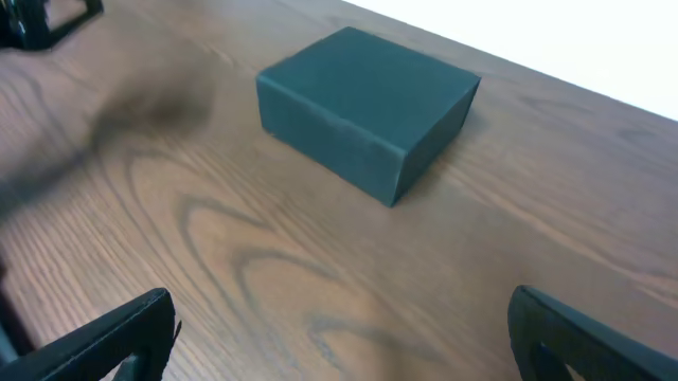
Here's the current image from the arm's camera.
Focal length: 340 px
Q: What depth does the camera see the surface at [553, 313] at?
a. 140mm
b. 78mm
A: b.
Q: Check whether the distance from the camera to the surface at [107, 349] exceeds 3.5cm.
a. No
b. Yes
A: b.
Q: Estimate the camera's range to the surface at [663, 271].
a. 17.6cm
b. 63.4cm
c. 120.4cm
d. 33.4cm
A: d.
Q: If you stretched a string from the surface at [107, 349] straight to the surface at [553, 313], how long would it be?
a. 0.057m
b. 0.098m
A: b.
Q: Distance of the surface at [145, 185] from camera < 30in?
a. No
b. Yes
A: b.
